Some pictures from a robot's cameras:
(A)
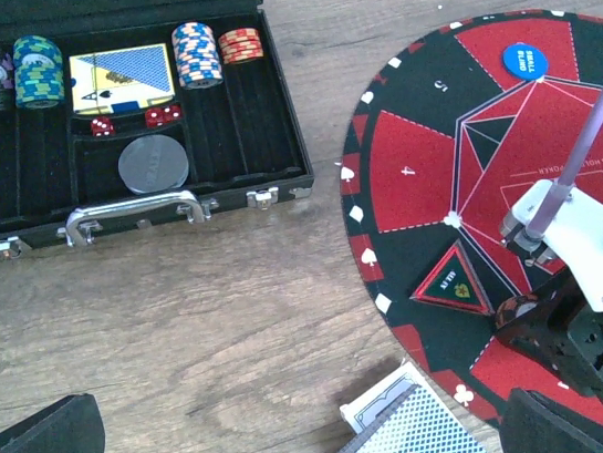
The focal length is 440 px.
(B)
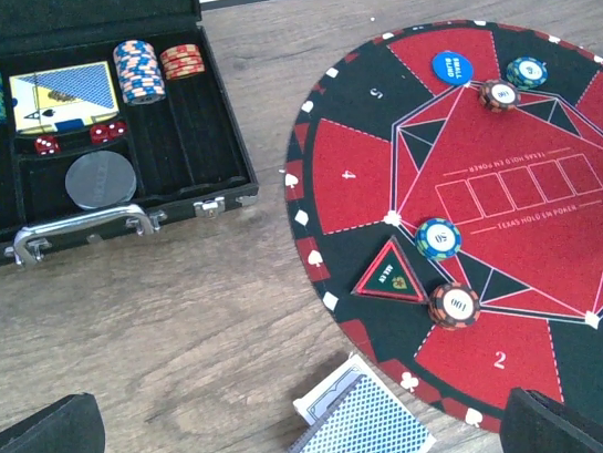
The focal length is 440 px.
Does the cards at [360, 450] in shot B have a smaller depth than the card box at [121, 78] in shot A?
Yes
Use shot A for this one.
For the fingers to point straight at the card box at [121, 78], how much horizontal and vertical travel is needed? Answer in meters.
0.168 meters left and 0.056 meters up
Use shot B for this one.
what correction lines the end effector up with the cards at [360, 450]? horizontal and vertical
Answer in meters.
0.042 meters right and 0.178 meters down
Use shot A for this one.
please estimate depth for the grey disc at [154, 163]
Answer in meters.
0.382 meters
